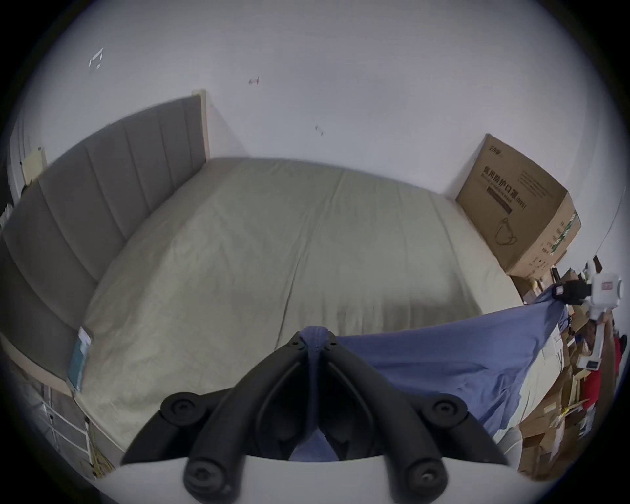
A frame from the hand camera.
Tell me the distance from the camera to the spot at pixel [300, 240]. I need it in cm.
47.8
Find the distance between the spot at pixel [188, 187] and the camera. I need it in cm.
60.7
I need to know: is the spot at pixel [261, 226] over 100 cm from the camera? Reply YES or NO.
NO
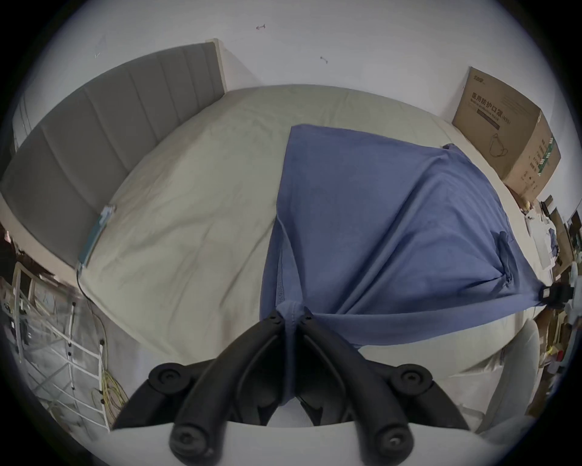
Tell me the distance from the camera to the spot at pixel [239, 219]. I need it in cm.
23.1
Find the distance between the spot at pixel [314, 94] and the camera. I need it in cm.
58.5
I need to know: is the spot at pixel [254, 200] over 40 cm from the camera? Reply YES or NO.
NO
